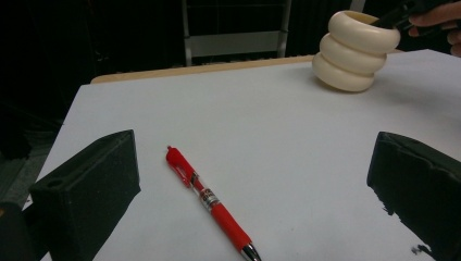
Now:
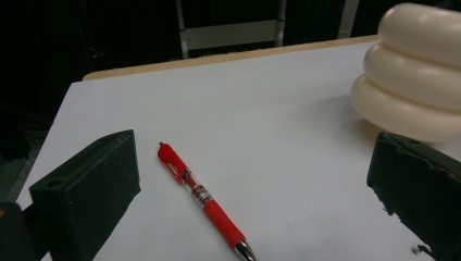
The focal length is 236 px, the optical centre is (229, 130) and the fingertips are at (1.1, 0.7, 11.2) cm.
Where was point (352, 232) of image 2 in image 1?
[355, 236]
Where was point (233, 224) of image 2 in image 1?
[240, 228]
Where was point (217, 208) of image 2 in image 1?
[225, 211]
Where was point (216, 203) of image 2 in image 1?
[224, 207]
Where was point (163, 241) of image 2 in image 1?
[170, 242]
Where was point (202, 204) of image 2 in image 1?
[210, 208]
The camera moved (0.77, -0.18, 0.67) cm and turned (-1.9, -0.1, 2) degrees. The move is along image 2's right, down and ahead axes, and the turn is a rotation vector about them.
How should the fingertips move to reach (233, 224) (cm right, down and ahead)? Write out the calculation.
In image 1: (240, 228)
Lens distortion: small
With the camera's turn undone = (240, 228) rotated by (1.9, 0.1, -2) degrees = (244, 219)
Shift in x = 244 − 233 = 11 px
Pixels from centre = 244 − 229 = 15 px
Depth = (focal length × move right − pixels from centre × move ahead) ÷ shift = (236 × 0.77 − 15 × 0.67) ÷ 11 = (181.72 − 10.05) ÷ 11 = 171.67 ÷ 11 = 15.6 cm
Right of the camera = (x − centre x) × depth ÷ focal length = (233 − 229) × 15.6 ÷ 236 = 0.3 cm
Down from the camera = (y − centre y) × depth ÷ focal length = (224 − 130) × 15.6 ÷ 236 = 6.2 cm
From the fingertips = (right, down, depth) − fingertips = (0.3, 6.2, 15.6) − (1.1, 0.7, 11.2) = (-0.8, 5.5, 4.4) cm
Between the fingers? no
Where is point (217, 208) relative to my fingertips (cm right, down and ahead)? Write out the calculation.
In image 1: (225, 211)
Lens distortion: small
With the camera's turn undone = (225, 211) rotated by (1.9, 0.1, -2) degrees = (228, 202)
Shift in x = 228 − 217 = 11 px
Pixels from centre = 228 − 229 = -1 px
Depth = (focal length × move right − pixels from centre × move ahead) ÷ shift = (236 × 0.77 − (-1) × 0.67) ÷ 11 = (181.72 − (-0.67)) ÷ 11 = 182.39 ÷ 11 = 16.6 cm
Right of the camera = (x − centre x) × depth ÷ focal length = (217 − 229) × 16.6 ÷ 236 = -0.8 cm
Down from the camera = (y − centre y) × depth ÷ focal length = (208 − 130) × 16.6 ÷ 236 = 5.5 cm
From the fingertips = (right, down, depth) − fingertips = (-0.8, 5.5, 16.6) − (1.1, 0.7, 11.2) = (-1.9, 4.8, 5.4) cm
Between the fingers? no
